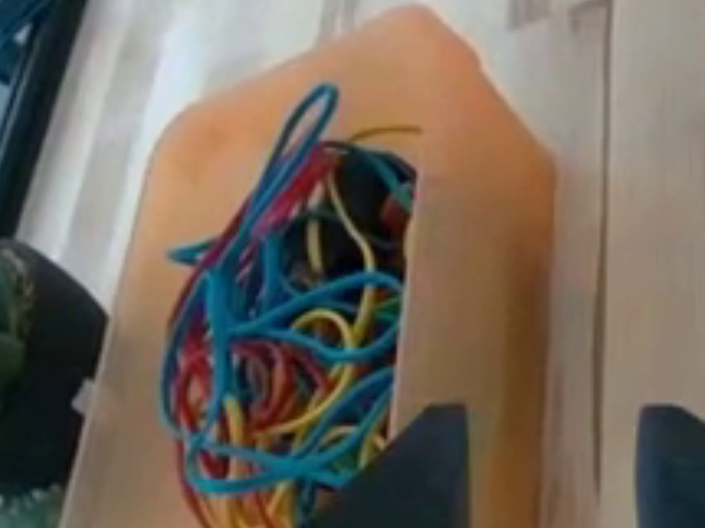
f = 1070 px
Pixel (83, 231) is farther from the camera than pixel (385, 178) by 8 inches.
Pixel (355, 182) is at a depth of 13 inches.
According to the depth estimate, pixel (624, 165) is 12 inches from the camera.
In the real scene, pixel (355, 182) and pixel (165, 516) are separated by 5 inches, point to point.
